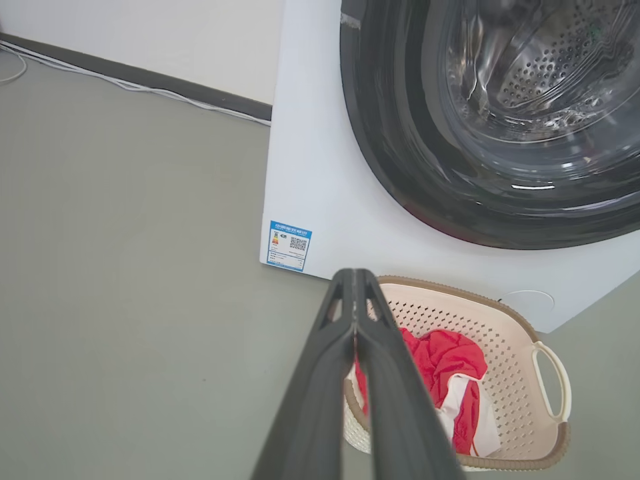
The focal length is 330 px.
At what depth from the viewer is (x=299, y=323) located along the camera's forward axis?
1.790 ft

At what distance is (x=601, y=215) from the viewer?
1.221 ft

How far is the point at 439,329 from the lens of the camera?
0.497 metres

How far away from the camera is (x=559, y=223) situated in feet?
1.286
